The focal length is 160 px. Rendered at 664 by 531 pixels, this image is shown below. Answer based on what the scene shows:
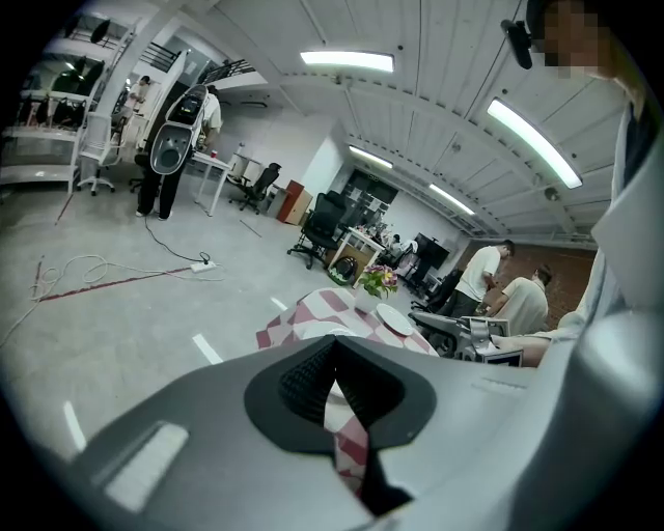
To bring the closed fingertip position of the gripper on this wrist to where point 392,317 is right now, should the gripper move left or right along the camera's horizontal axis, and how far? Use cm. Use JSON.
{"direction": "right", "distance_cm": 19.6}

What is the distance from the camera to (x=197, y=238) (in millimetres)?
1308

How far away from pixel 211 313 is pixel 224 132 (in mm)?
6213

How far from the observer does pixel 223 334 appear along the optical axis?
2.445ft

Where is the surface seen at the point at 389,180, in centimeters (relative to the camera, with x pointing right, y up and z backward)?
(176.8, 260.4, -455.3)

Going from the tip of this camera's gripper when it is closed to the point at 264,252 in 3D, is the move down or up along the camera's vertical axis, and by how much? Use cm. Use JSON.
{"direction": "up", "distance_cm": 17.2}

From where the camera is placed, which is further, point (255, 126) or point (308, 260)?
point (255, 126)

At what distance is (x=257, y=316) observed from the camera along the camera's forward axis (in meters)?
1.007

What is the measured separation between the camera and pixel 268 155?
11.461 ft

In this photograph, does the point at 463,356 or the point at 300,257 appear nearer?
the point at 463,356

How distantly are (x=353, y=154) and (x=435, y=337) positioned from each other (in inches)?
204.82

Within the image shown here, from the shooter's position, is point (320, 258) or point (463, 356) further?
point (320, 258)

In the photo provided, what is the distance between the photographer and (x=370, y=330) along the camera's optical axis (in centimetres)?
38.8

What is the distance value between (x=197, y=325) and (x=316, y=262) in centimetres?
189.8

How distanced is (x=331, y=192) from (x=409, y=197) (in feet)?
11.448

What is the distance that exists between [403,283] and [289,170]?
4584 mm

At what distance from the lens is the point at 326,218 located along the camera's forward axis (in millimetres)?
2376

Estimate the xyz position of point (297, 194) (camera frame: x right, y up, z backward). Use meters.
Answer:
(-0.861, 1.571, -3.423)

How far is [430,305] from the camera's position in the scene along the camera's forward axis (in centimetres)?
244.3

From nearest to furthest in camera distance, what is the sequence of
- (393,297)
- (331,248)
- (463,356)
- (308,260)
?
(463,356) < (331,248) < (308,260) < (393,297)

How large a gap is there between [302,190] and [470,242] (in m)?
5.494

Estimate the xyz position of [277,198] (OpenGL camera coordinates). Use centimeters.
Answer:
(-128.2, 143.4, -328.5)

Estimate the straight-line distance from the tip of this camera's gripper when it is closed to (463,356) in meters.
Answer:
0.192

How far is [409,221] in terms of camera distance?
15.310 feet

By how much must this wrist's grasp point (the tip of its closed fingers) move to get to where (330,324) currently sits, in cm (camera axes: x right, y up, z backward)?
(-1.6, -7.4, -19.7)

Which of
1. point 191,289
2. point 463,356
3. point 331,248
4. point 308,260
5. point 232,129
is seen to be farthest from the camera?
point 232,129

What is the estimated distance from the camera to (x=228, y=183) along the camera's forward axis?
321.4 cm
